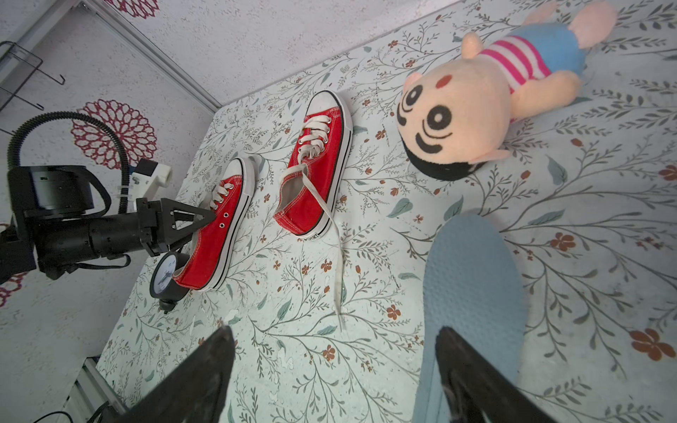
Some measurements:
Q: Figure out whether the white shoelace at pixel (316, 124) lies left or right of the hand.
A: That's left.
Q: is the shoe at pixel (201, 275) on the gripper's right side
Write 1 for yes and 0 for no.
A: 0
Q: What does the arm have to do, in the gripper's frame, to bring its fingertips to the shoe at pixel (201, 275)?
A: It's 8.9 inches left, 7.2 inches down and 9.5 inches forward in the gripper's frame.
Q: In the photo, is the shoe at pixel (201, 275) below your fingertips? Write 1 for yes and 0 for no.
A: 0.
